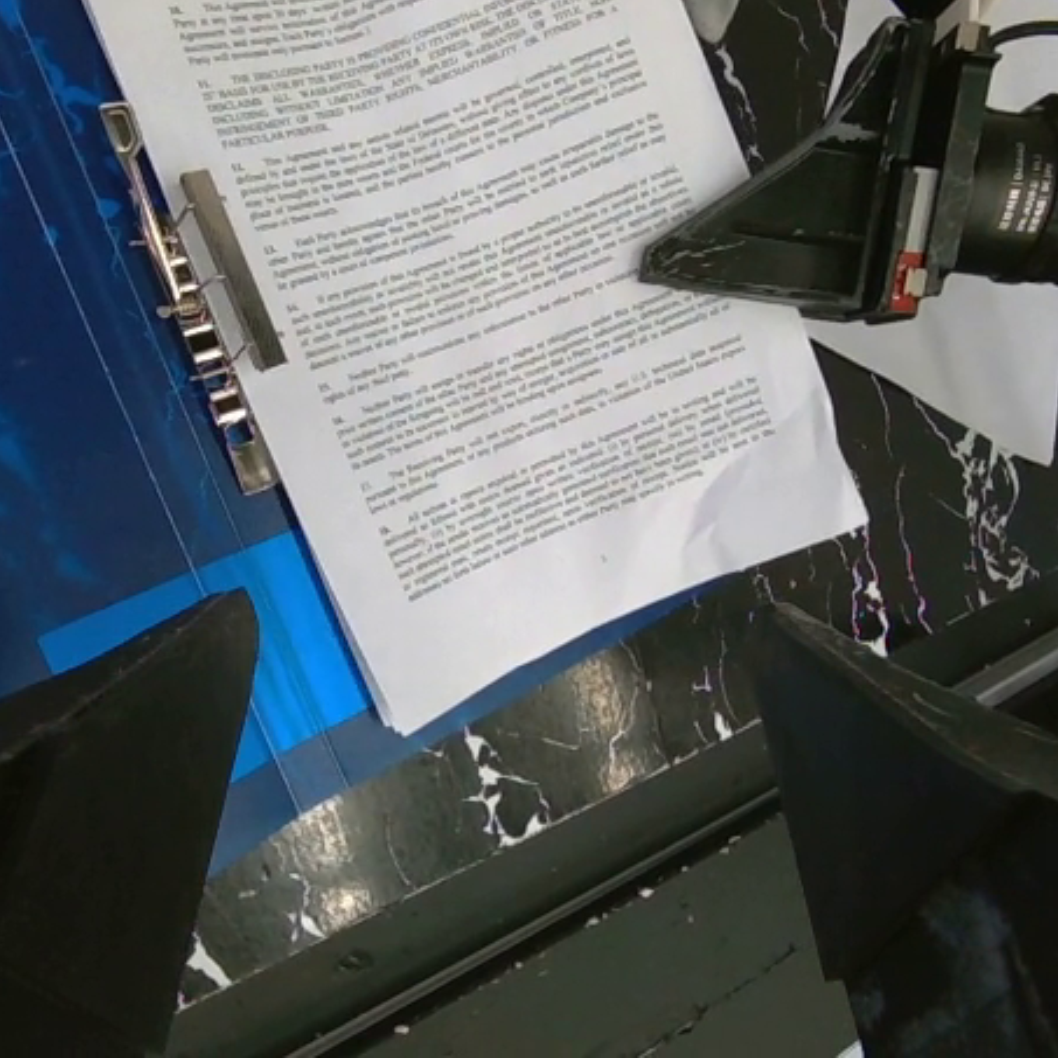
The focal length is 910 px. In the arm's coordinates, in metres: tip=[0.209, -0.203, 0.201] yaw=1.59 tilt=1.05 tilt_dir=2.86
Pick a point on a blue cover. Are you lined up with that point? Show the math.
Blue cover: pixel (5, 496)
Going straight down, the gripper lands at: (261, 611)
Error right in the image ≈ -0.080 m
Error up in the image ≈ 0.035 m
Image right, in the arm's axes = (cos(yaw), sin(yaw)) = (cos(1.59), sin(1.59)) = (-0.019, 1.000)
Image up, in the arm's axes = (-sin(yaw), cos(yaw)) = (-1.000, -0.019)
Move = error right × image right + error up × image up = -0.080 × (-0.019, 1.000) + 0.035 × (-1.000, -0.019) = (-0.033, -0.081) m
Target = tip + move = (0.209, -0.203) + (-0.033, -0.081) = (0.176, -0.284) m
Length of the move = √((-0.033)² + (-0.081)²) = 0.087 m
Lined up (within 0.02 m)? 0.087 ≥ 0.02, so no
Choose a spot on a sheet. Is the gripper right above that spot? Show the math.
Sheet: pixel (451, 129)
Going straight down, the gripper lands at: (261, 611)
Error right in the image ≈ 0.065 m
Error up in the image ≈ 0.191 m
Image right, in the arm's axes = (cos(yaw), sin(yaw)) = (cos(1.59), sin(1.59)) = (-0.019, 1.000)
Image up, in the arm's axes = (-sin(yaw), cos(yaw)) = (-1.000, -0.019)
Move = error right × image right + error up × image up = 0.065 × (-0.019, 1.000) + 0.191 × (-1.000, -0.019) = (-0.192, 0.061) m
Target = tip + move = (0.209, -0.203) + (-0.192, 0.061) = (0.017, -0.142) m
Length of the move = √((-0.192)² + 0.061²) = 0.201 m
Lined up (within 0.02 m)? 0.201 ≥ 0.02, so no
